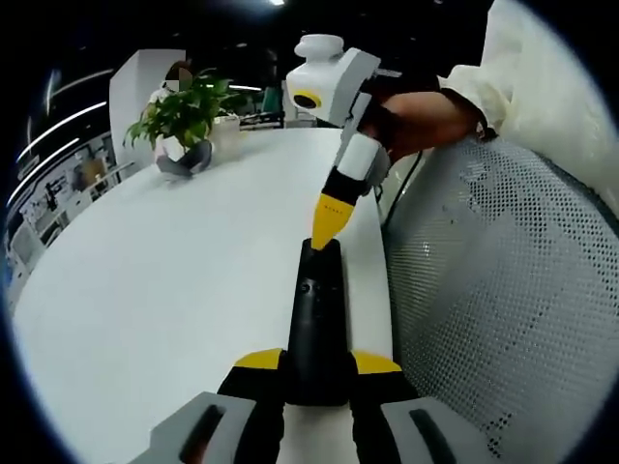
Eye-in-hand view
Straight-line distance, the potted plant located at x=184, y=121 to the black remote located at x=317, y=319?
roughly 62.9 cm

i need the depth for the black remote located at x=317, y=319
roughly 12.0 cm

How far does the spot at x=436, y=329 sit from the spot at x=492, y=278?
roughly 5.6 cm

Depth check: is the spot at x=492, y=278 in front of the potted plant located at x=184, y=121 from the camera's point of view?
yep

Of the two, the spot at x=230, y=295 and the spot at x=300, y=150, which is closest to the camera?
the spot at x=230, y=295

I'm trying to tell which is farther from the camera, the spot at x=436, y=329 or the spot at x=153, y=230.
the spot at x=153, y=230

